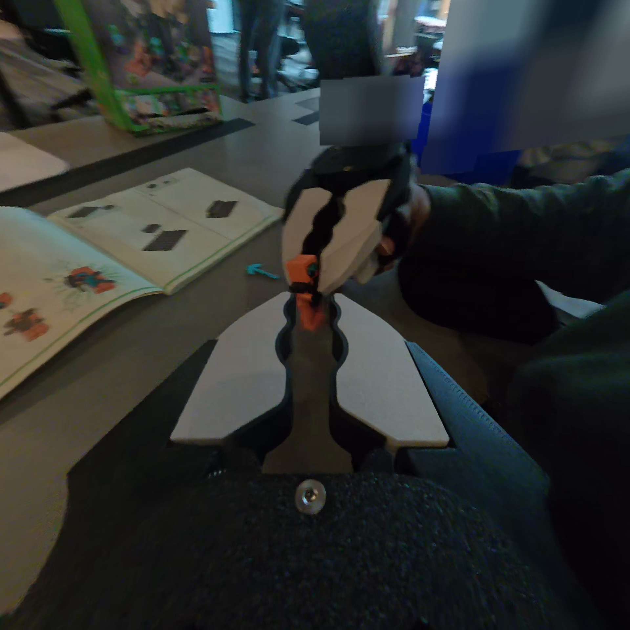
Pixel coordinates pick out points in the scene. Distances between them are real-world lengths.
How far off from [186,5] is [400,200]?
53.5 cm

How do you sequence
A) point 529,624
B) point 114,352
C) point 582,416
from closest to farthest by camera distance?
point 529,624, point 582,416, point 114,352

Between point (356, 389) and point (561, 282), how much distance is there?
0.378m

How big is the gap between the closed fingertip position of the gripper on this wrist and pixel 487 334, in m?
0.238

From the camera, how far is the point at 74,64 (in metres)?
1.668

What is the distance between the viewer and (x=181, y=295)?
25.8 centimetres

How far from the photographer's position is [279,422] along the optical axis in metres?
0.071

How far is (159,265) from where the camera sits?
0.883 ft

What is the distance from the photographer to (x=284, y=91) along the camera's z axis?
322.2 cm

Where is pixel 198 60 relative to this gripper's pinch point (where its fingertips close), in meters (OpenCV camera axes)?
(-0.200, -0.430, 0.312)

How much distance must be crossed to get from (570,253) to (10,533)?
509 millimetres

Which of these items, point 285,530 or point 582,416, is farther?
point 582,416

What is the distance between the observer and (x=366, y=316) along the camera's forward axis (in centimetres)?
10.8

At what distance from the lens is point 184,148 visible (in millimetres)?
449

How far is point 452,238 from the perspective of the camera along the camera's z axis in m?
0.300

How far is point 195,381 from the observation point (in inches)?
3.05

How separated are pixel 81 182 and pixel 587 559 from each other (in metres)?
0.573

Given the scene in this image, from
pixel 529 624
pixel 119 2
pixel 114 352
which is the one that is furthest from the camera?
pixel 119 2

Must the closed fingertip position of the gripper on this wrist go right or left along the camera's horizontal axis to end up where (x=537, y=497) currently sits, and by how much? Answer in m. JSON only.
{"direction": "right", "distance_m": 0.046}

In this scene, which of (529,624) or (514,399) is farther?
(514,399)

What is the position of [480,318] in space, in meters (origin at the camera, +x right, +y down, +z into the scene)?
(0.175, 0.004, 0.280)

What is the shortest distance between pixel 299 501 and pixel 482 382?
0.852 feet

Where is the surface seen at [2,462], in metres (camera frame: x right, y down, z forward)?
(-0.188, 0.089, 0.159)

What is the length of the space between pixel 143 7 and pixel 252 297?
46.7 cm

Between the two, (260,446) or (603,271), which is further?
(603,271)

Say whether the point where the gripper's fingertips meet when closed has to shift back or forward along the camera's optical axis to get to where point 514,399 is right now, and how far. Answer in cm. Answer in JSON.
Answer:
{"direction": "forward", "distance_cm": 7.7}

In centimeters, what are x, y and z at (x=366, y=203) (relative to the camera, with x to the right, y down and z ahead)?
(3.3, -7.2, 16.9)
